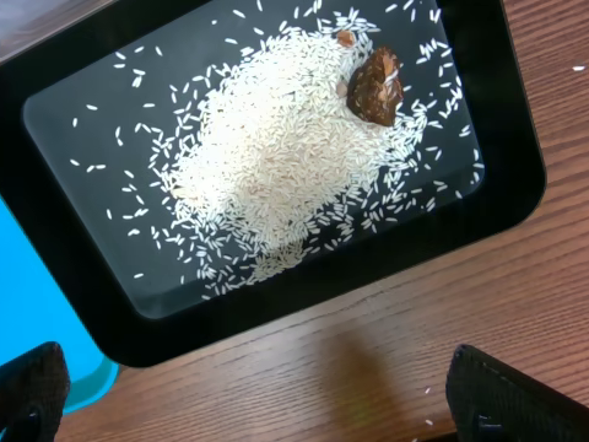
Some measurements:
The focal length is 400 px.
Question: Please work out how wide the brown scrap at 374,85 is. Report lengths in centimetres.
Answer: 2.9 cm.

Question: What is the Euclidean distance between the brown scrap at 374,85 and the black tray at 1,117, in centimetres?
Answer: 20.7 cm.

